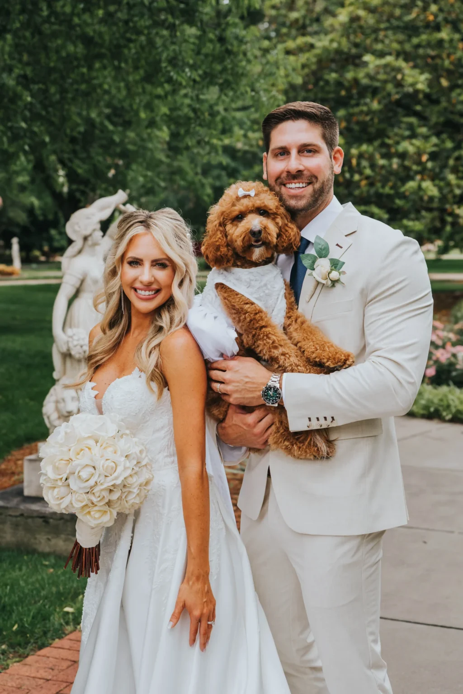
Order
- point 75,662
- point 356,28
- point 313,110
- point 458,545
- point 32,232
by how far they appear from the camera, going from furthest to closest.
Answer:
point 32,232, point 356,28, point 458,545, point 75,662, point 313,110

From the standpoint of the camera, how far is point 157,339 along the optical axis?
9.83ft

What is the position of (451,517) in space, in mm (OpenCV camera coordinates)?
(1811, 1405, 6441)

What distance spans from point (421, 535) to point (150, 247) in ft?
13.0

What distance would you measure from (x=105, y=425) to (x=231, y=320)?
0.64 metres

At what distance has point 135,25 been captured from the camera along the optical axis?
9.90 metres

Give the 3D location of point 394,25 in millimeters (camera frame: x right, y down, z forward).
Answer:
(3632, -7178, 17484)

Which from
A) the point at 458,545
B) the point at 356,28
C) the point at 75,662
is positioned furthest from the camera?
the point at 356,28

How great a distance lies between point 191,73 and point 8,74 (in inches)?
94.2

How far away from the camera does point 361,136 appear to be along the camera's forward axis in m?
17.9

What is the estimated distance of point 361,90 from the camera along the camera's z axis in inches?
687

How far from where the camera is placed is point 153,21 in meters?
9.92

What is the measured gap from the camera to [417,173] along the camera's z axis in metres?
17.5

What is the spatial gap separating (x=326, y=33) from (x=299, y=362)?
58.9 feet

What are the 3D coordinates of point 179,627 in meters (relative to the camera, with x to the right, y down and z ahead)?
(-0.19, 1.01, 2.81)

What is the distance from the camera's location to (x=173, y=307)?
3100mm

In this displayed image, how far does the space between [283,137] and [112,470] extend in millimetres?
1397

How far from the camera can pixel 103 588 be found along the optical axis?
3021 mm

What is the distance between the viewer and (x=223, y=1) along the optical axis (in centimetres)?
1103

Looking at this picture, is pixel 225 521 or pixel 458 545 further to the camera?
pixel 458 545

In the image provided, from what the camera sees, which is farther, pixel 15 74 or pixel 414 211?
pixel 414 211

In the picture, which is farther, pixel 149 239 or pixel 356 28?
pixel 356 28

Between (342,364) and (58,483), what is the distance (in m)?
1.10
